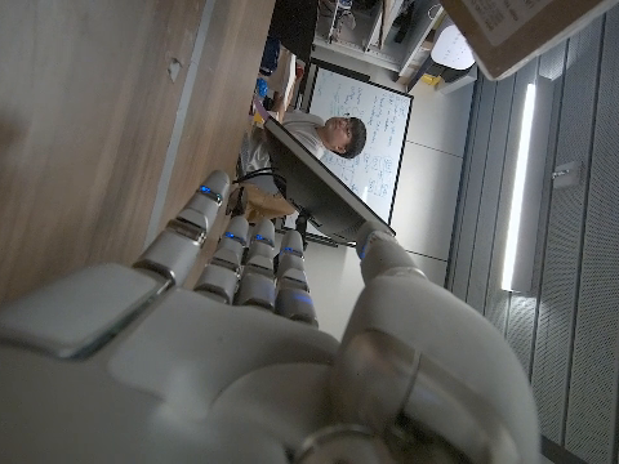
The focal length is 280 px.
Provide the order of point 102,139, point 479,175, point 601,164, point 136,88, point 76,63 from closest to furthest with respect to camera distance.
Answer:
point 76,63 → point 102,139 → point 136,88 → point 601,164 → point 479,175

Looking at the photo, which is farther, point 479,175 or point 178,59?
point 479,175

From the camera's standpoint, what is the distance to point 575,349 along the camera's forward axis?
1302mm

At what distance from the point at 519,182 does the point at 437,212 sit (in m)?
0.745

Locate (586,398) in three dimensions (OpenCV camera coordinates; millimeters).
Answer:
(1221, 681, 1216)

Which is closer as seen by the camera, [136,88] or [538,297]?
[136,88]

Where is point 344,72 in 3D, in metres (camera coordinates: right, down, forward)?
(0.274, -1.117, 2.195)

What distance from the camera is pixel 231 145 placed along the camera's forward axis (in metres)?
0.454

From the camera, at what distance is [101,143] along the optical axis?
164mm

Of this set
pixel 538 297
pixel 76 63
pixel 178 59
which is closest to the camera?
pixel 76 63

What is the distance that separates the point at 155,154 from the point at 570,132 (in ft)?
6.930

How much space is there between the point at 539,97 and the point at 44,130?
91.12 inches

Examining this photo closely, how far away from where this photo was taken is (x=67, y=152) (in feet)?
0.467

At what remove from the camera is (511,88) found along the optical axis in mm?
2089

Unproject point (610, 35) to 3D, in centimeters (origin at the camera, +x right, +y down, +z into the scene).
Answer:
(154.9, -93.2, 145.6)

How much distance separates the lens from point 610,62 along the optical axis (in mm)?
1429

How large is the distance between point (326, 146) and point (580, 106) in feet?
4.559

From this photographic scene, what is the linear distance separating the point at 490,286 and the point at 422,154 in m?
1.135

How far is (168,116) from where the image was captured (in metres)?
0.234

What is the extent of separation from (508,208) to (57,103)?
2.254 m

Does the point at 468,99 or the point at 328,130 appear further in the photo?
the point at 468,99

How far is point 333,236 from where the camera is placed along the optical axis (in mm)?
937

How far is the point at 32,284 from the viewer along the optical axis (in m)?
0.137
